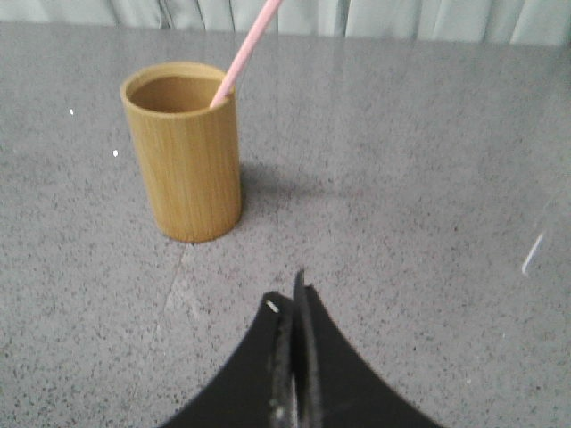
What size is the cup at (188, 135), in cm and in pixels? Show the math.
Actual span ≈ 14.8 cm
Opposite edges: (169, 63), (215, 237)
Span in the image = √((215 − 169)² + (237 − 63)²) = 180 px
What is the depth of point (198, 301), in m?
0.34
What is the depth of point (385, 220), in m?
0.41
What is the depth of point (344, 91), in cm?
57.7
